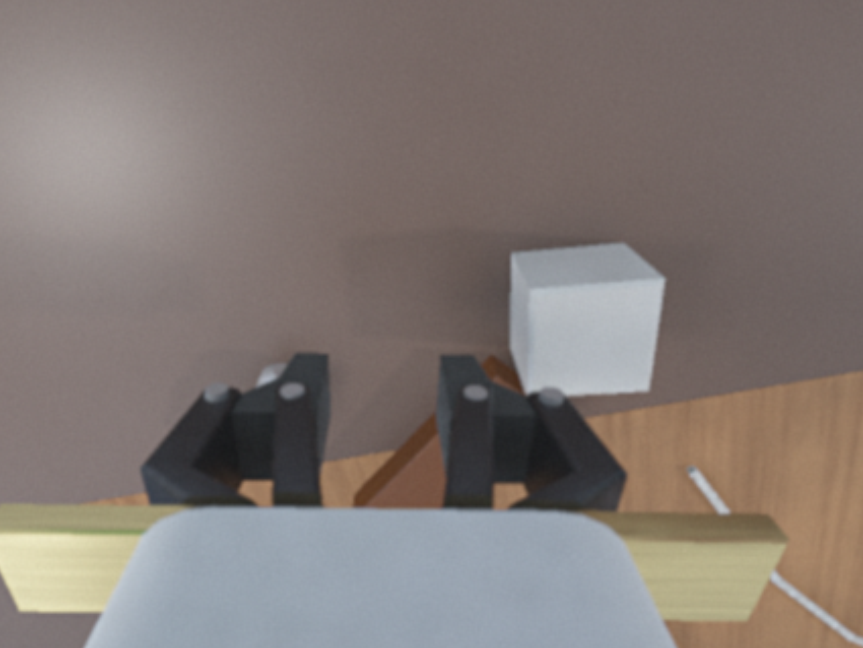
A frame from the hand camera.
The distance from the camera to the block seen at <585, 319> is 13.9 cm.
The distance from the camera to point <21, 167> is 16.2 cm.
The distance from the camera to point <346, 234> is 16.6 cm.
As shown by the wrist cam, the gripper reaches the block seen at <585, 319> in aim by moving up.
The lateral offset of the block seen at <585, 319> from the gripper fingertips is 5.2 cm right.
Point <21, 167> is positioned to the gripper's left.
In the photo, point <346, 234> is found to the left of the gripper.
